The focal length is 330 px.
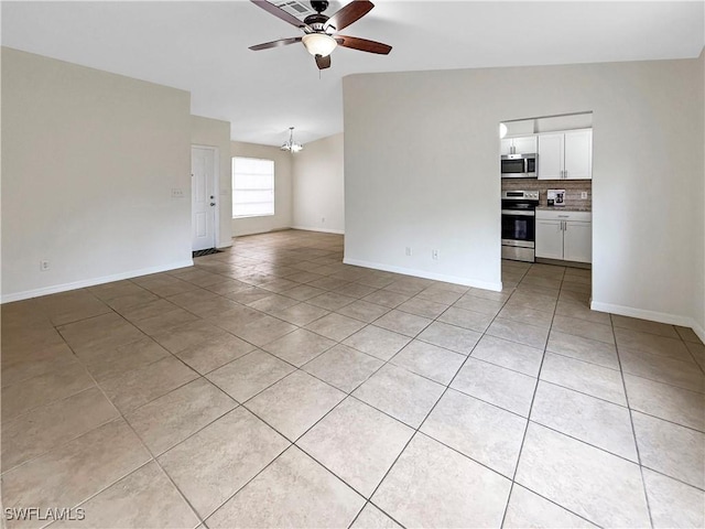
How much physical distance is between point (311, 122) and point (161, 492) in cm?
779

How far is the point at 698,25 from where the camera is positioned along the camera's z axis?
242 centimetres

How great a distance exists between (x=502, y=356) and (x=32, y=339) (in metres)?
3.93

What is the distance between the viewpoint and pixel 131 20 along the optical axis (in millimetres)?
3160

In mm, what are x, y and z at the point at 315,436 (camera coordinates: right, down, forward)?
(-192, 896, 1711)

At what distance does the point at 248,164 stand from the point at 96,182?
535 centimetres

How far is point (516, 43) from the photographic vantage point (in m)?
3.14

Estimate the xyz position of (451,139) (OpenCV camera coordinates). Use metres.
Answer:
(1.30, -1.64, 4.32)

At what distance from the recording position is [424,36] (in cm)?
331

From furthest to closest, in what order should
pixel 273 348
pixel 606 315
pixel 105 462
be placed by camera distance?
1. pixel 606 315
2. pixel 273 348
3. pixel 105 462

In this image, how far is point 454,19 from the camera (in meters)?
2.88

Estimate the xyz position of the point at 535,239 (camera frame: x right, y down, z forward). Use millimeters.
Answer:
(3194, -432, 5730)

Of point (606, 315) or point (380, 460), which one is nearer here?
point (380, 460)

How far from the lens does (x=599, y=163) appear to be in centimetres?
329

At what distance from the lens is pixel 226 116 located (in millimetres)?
6711

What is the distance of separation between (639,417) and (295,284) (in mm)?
3637

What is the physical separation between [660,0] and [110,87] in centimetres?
580

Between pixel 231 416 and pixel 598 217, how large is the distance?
3783mm

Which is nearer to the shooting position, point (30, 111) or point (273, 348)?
point (273, 348)

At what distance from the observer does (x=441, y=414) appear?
1.88 meters

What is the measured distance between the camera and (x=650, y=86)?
3.03 metres

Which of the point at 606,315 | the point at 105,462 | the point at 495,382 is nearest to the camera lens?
the point at 105,462

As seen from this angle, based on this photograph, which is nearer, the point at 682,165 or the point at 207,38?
the point at 682,165
